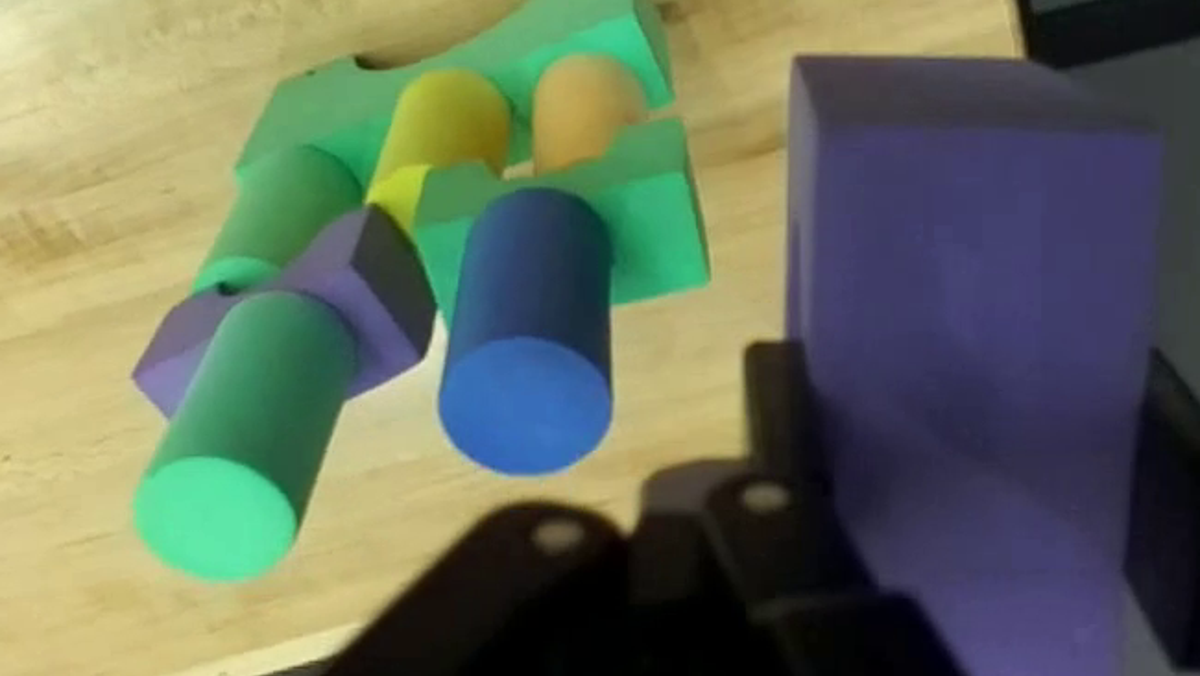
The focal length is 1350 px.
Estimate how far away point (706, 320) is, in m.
0.615
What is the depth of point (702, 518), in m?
0.124
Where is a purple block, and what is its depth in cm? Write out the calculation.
Pixel: (977, 272)
Endpoints: (817, 396), (1138, 406)
Apparent span = sqrt((1138 - 817)^2 + (406 - 396)^2) = 321 px
Actual span ≈ 3.7 cm
Depth = focal length * actual span / apparent span = 1350 * 3.7 / 321 = 15.6 cm
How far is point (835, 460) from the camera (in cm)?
15.1
